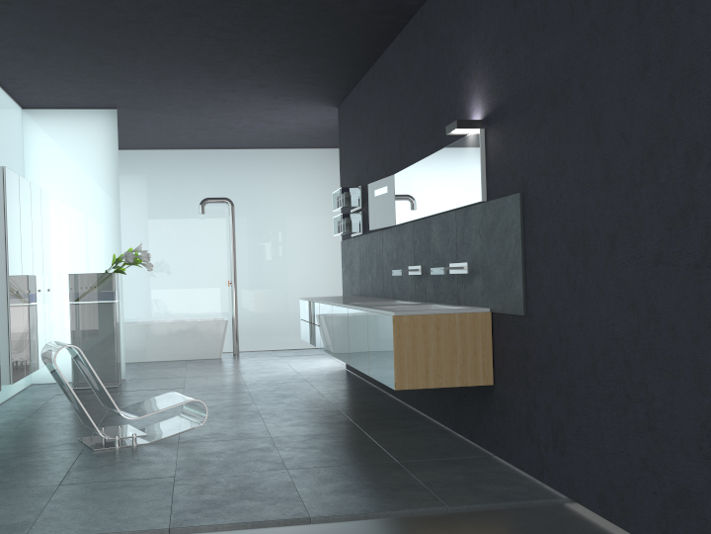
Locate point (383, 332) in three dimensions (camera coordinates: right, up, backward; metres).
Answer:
(0.21, -0.49, -6.55)

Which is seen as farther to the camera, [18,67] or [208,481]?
[18,67]

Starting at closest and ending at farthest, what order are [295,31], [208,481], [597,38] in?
[597,38], [208,481], [295,31]

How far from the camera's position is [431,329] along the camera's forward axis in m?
6.29

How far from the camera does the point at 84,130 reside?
39.7 ft

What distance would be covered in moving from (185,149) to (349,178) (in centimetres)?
520

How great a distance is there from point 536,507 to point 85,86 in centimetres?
806

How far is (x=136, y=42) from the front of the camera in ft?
29.1

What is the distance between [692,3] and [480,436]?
3853mm

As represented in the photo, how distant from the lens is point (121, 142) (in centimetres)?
1520

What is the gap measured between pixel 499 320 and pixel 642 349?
202cm

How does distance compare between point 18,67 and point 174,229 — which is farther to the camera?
point 174,229

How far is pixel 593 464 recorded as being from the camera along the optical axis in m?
4.81

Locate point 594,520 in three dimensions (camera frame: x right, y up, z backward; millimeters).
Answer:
(1303, -1379, -4765)

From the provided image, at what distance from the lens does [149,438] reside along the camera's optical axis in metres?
7.39

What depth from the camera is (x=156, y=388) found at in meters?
11.1

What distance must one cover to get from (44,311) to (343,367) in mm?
4353

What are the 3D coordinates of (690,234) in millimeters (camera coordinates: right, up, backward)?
(1454, 139, -3825)

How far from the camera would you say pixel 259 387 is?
1090 centimetres

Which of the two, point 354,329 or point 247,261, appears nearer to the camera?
point 354,329

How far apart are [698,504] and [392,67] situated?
6382 mm

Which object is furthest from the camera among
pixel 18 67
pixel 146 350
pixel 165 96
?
pixel 146 350

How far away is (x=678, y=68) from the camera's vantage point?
3.88m
